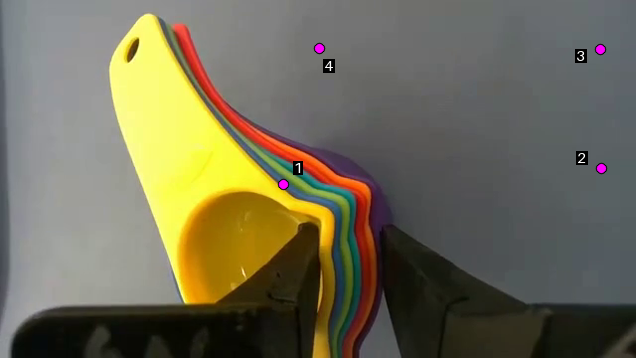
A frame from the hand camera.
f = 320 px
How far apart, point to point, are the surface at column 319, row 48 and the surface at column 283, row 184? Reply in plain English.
Around 3.2 inches.
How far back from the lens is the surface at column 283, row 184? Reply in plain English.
Close to 3.5 inches.
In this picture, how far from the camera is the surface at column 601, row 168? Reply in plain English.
It's roughly 4.5 inches from the lens.
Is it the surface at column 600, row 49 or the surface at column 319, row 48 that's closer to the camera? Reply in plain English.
The surface at column 600, row 49 is nearer.
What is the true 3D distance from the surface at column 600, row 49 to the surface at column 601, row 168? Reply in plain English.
I'd say 1.6 inches.
